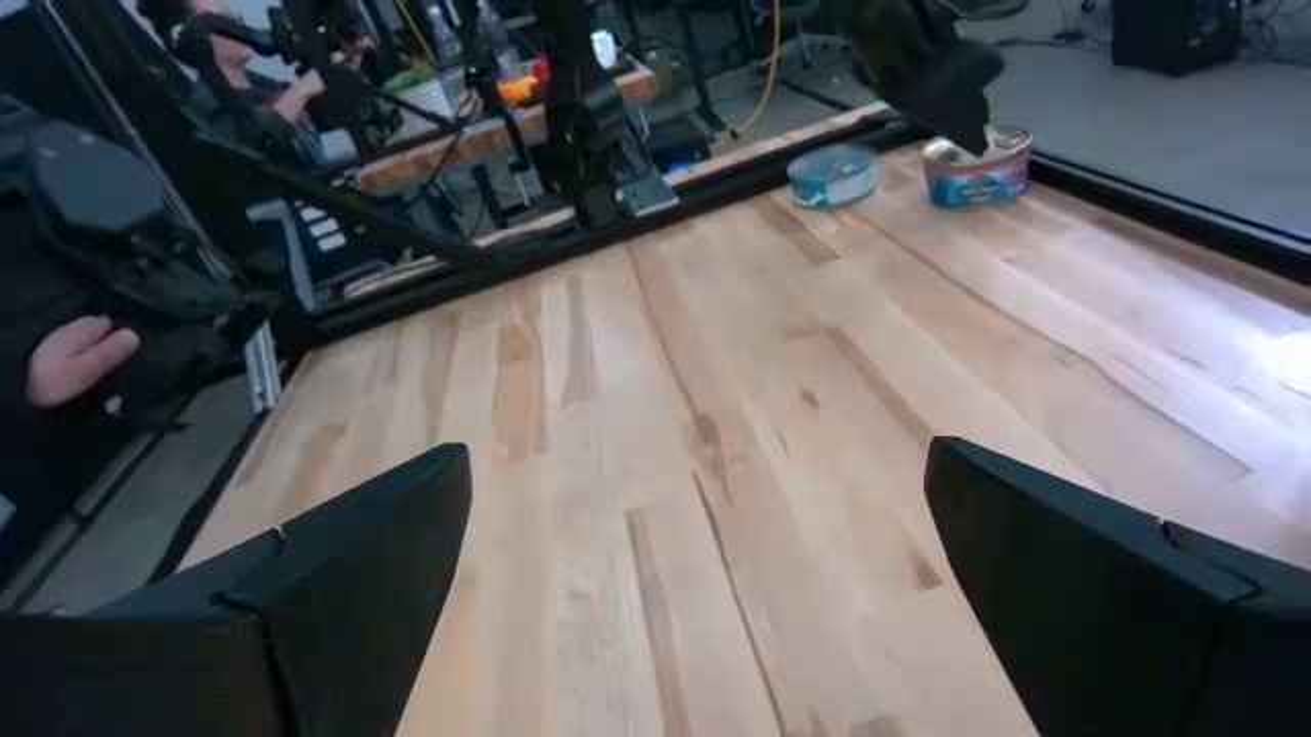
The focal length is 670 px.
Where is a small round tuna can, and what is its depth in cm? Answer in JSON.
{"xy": [830, 172], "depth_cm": 64.1}
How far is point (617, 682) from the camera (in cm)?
29.4
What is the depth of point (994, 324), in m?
0.43
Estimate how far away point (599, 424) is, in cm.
46.3
